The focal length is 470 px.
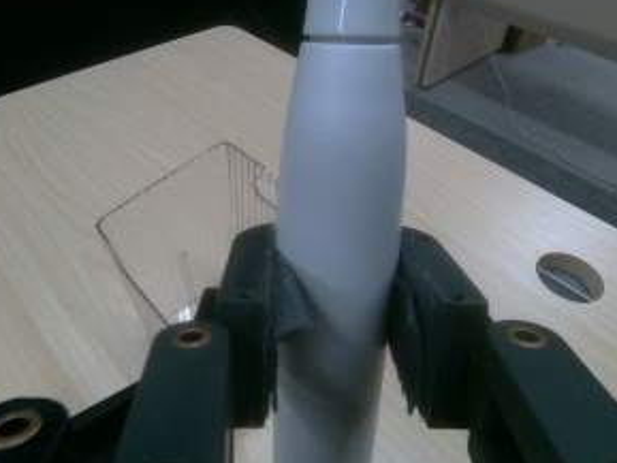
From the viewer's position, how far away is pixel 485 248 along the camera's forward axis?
39.4cm

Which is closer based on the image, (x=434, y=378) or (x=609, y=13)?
(x=434, y=378)

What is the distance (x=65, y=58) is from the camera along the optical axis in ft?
2.21

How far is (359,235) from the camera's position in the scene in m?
0.09

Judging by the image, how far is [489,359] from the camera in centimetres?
6.9

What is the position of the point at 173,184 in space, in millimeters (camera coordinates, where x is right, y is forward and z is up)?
(-78, 265, 27)

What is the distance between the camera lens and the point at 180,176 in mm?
265

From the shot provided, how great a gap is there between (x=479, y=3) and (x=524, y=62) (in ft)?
2.10

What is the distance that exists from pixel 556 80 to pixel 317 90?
2.33 meters

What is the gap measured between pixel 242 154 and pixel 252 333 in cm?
20.6

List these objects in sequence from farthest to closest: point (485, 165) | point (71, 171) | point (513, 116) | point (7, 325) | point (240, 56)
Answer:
point (513, 116)
point (240, 56)
point (485, 165)
point (71, 171)
point (7, 325)

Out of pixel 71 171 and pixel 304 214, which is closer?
pixel 304 214

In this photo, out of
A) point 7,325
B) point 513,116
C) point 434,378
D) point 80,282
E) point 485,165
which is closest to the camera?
point 434,378

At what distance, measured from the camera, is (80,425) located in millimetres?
62

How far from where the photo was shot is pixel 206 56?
0.60 meters

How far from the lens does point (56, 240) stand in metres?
0.37

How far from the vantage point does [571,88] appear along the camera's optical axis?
1999 millimetres

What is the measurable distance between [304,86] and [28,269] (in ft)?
1.12

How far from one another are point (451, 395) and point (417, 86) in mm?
2004

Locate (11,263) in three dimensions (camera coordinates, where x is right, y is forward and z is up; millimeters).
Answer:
(-230, 348, -25)

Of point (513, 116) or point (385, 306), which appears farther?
point (513, 116)

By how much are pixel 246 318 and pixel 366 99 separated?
0.04 m

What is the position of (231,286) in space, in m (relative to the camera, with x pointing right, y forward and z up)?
(-0.013, 0.077, -0.009)
